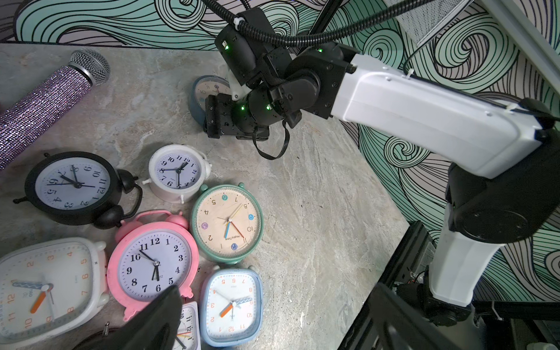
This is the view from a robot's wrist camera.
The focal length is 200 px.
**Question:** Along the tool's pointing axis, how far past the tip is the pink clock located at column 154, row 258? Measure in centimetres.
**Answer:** About 13.5 centimetres.

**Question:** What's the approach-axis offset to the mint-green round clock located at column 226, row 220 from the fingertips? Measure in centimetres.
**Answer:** About 20.9 centimetres.

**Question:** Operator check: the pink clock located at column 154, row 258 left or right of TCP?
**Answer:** Left.

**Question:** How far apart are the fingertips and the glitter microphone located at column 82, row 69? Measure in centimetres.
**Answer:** About 43.6 centimetres.

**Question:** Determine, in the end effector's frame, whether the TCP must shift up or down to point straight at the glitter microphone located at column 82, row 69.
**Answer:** Up.

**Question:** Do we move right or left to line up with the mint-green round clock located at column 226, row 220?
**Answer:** Left.

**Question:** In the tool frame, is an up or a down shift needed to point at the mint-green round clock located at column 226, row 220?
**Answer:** Down.

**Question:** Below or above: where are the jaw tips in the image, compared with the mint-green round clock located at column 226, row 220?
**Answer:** Below.

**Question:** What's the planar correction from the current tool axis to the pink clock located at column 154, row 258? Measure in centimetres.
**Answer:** Left: 16.9 centimetres, down: 12.8 centimetres.

